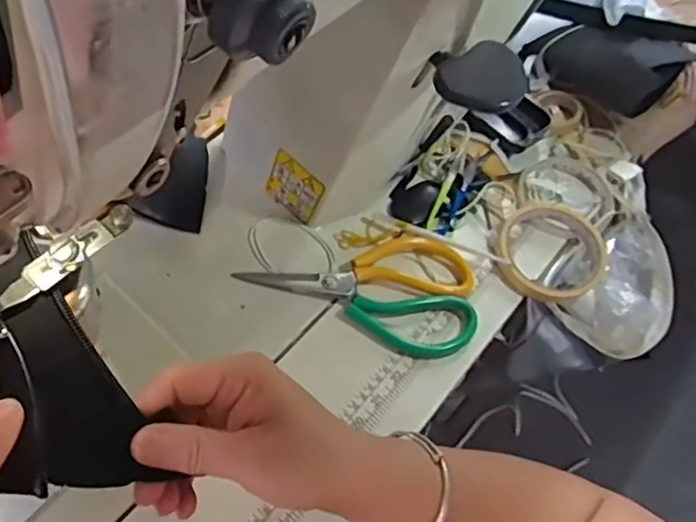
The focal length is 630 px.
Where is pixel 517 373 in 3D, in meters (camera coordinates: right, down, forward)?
(0.165, 0.113, 0.655)

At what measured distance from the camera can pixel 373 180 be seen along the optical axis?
0.552 metres

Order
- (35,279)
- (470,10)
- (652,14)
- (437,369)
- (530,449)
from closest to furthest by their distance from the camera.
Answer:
(35,279) < (470,10) < (437,369) < (652,14) < (530,449)

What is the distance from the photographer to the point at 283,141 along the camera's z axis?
1.580ft

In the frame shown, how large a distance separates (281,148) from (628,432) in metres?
1.271

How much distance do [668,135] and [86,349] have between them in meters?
0.669

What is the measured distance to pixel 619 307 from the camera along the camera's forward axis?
1.923ft

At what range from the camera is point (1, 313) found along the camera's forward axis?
25.0cm

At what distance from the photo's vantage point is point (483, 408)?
1271mm

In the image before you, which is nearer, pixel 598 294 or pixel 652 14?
pixel 598 294

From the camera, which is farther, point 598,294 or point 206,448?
point 598,294

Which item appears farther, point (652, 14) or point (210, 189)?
point (652, 14)

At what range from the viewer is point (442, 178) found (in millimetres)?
601

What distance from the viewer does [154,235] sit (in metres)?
0.486

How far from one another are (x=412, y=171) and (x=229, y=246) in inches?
7.51

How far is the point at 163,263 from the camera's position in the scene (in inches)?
18.92

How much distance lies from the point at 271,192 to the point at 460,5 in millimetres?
236

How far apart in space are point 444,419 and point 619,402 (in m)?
0.501

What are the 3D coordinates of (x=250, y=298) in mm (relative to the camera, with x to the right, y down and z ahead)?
(-79, 30, 490)

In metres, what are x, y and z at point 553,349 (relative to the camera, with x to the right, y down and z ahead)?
(0.187, 0.083, 0.616)

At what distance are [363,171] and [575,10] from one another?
0.284m

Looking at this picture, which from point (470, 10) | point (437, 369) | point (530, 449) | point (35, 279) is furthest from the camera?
point (530, 449)

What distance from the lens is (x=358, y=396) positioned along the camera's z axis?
471mm
